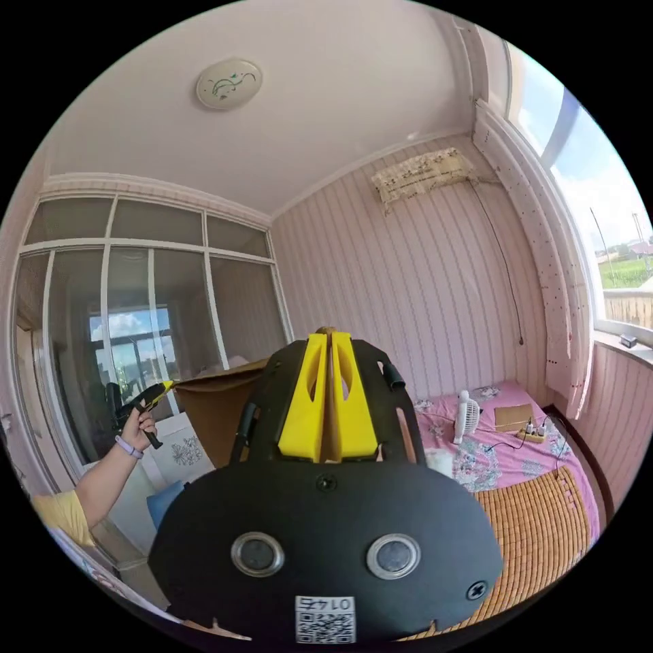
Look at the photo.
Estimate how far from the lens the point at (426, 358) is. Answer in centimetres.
171.5

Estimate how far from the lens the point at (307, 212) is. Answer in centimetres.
222.5

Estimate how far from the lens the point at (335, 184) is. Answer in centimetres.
197.5

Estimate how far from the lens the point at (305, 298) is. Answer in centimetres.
237.2

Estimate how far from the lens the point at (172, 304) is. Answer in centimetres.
145.6

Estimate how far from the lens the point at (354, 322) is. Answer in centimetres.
206.3

